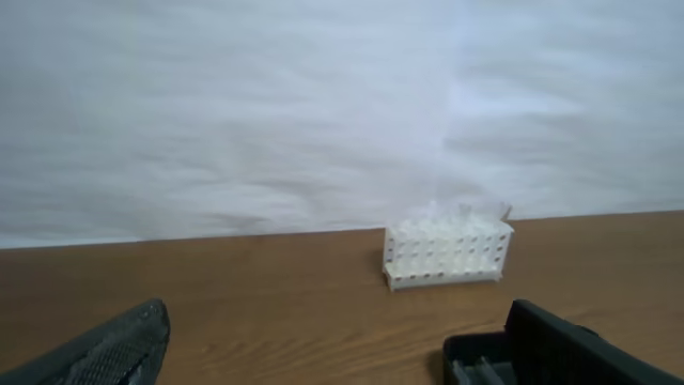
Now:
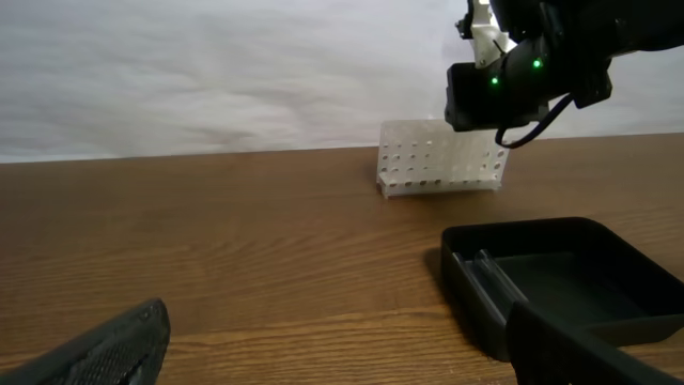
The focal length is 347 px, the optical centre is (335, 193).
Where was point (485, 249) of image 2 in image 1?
[486, 356]
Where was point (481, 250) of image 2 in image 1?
[482, 357]
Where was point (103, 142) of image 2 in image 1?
[127, 228]
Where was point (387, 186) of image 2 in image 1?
[393, 279]
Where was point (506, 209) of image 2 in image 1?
[507, 303]
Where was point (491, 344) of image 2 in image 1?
out of view
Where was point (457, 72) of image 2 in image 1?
moved
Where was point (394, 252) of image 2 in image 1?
[400, 356]
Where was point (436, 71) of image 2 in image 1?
[440, 161]
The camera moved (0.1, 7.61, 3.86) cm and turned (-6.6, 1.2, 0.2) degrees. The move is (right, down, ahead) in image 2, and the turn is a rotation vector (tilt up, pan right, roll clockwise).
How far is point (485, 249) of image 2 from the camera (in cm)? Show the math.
Match in image 1: (486, 356)
Lens distortion: small
With the camera's turn undone = (486, 356) rotated by (6.6, -1.2, -0.2) degrees = (471, 308)
Parallax in y = 308 - 249 = 59 px
Pixels from centre = 308 - 193 = 115 px
Depth = (focal length * move down - pixels from centre * move ahead) / parallax = (347 * 7.61 - 115 * 3.86) / 59 = (2640.67 - 443.9) / 59 = 2196.77 / 59 = 37.2 cm
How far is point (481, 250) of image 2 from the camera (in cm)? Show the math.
Match in image 1: (482, 357)
Lens distortion: small
With the camera's turn undone = (482, 357) rotated by (6.6, -1.2, -0.2) degrees = (468, 309)
Parallax in y = 309 - 250 = 59 px
Pixels from centre = 309 - 193 = 116 px
Depth = (focal length * move down - pixels from centre * move ahead) / parallax = (347 * 7.61 - 116 * 3.86) / 59 = (2640.67 - 447.76) / 59 = 2192.91 / 59 = 37.2 cm
